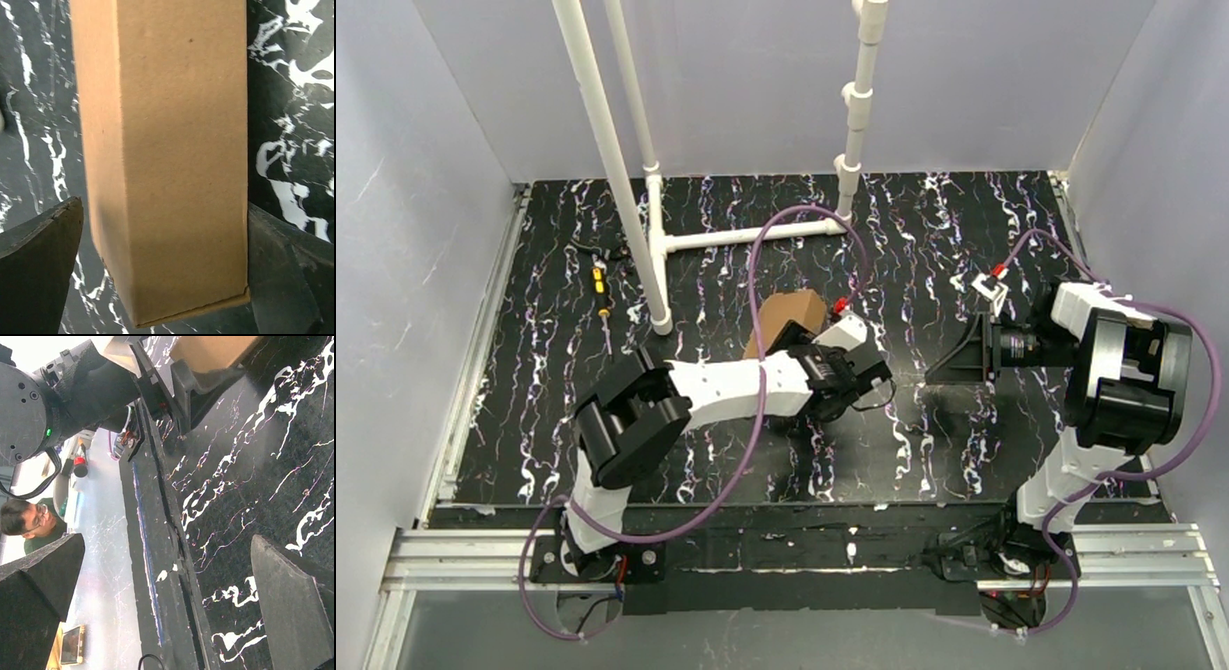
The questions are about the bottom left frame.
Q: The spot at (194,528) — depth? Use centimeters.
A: 36.8 cm.
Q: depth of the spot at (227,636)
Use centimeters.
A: 28.2 cm.
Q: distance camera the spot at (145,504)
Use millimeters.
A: 518 mm.
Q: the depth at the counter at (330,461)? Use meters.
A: 0.222 m.
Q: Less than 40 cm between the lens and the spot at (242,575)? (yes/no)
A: Yes.
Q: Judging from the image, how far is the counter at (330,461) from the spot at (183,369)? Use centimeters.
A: 12.9 cm.
